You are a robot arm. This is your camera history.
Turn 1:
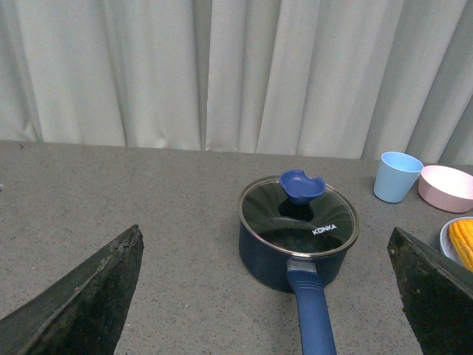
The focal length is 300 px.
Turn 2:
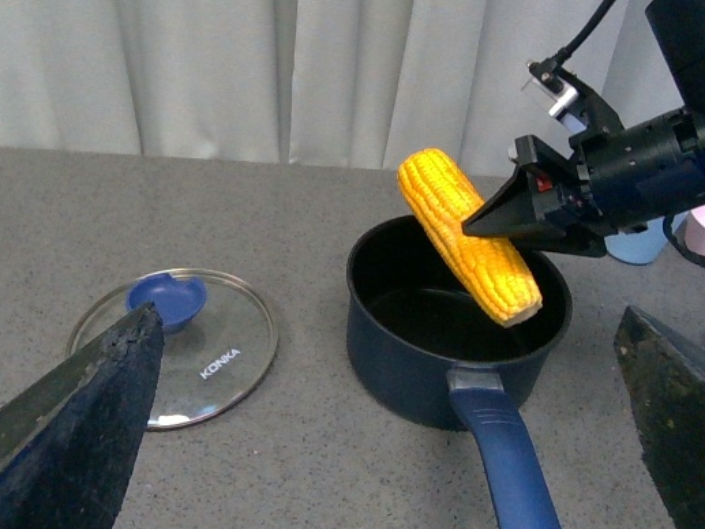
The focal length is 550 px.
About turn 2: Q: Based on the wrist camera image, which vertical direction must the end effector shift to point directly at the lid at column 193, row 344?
Down
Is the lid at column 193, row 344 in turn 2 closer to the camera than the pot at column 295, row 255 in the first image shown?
Nope
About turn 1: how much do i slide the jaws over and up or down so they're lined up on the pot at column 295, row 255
Right: 6.1 centimetres, down: 18.4 centimetres
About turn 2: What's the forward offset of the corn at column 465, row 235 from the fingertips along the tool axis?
~23.6 centimetres
